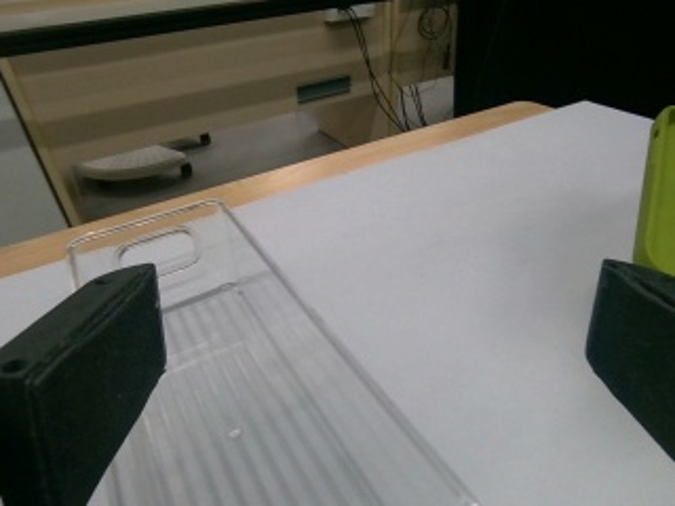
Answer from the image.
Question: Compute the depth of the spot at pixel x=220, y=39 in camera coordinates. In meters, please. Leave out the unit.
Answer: 1.333

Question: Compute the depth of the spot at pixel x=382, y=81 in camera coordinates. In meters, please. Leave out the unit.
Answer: 1.689

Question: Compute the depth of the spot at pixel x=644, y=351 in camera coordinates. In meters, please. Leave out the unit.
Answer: 0.078

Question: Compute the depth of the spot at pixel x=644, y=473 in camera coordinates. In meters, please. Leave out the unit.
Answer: 0.220

